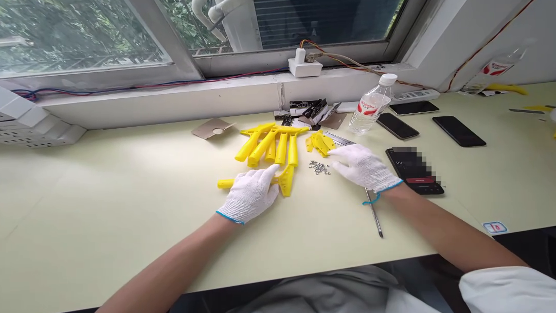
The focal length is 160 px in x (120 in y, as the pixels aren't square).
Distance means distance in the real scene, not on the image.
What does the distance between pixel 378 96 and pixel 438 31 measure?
321mm

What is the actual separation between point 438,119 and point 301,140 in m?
0.483

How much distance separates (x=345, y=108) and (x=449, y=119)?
34.8 centimetres

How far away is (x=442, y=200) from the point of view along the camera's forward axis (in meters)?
0.362

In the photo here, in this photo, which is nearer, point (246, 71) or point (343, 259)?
point (343, 259)

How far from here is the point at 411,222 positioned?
0.311m

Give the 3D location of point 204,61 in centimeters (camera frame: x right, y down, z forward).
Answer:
(-23.4, -40.4, 51.8)

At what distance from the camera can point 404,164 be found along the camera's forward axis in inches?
16.31

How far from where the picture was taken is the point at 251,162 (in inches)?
17.64

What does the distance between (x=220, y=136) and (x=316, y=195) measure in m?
0.388

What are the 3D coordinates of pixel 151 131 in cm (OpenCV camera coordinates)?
(-44.4, -12.0, 60.4)

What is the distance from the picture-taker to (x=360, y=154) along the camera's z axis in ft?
1.117

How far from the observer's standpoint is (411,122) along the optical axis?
511 millimetres

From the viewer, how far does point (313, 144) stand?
0.482 meters

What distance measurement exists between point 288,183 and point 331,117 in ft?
1.139

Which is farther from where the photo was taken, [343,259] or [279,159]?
[279,159]

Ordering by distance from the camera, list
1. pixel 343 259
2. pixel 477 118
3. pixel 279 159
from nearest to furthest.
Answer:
pixel 343 259, pixel 279 159, pixel 477 118

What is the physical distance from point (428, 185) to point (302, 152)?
12.75 inches

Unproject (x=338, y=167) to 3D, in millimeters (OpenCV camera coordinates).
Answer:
(141, 33, 376)

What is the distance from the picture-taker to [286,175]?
1.389 ft

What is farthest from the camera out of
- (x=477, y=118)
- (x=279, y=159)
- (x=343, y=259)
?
(x=477, y=118)

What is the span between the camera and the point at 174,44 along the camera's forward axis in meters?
0.441

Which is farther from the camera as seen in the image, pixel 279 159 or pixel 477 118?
pixel 477 118
